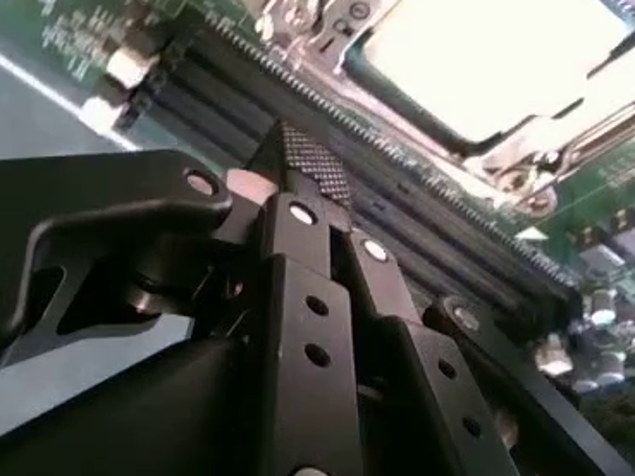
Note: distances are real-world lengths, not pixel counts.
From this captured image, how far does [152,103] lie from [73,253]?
3.92 inches

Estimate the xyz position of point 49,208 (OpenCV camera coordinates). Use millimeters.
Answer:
(-34, -4, 85)

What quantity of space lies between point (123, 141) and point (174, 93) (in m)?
0.025

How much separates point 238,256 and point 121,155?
0.99 inches

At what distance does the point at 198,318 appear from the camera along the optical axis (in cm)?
11.0

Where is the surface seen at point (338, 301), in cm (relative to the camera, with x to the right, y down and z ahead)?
(0.3, 0.9, 9.8)

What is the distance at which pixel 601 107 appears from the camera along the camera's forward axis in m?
0.152

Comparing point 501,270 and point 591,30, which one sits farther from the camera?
point 501,270

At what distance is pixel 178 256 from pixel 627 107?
105mm

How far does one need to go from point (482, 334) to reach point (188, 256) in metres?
0.051

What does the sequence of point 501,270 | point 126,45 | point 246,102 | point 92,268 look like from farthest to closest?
point 501,270, point 246,102, point 126,45, point 92,268

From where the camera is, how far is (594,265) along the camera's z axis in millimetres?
187

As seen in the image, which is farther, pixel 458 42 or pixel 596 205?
pixel 596 205

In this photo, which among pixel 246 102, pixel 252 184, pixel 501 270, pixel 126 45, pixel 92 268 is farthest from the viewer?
pixel 501 270

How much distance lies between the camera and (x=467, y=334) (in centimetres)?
11.4

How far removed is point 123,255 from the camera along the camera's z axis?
0.101 metres

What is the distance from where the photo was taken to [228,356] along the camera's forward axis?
0.086 m

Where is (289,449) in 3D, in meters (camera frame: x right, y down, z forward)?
(-0.003, 0.021, 0.068)

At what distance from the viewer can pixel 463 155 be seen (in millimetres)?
171

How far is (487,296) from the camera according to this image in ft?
0.705

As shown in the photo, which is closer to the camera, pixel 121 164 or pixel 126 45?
pixel 121 164

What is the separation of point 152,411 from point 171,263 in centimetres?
3.8

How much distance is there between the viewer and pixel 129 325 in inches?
4.11
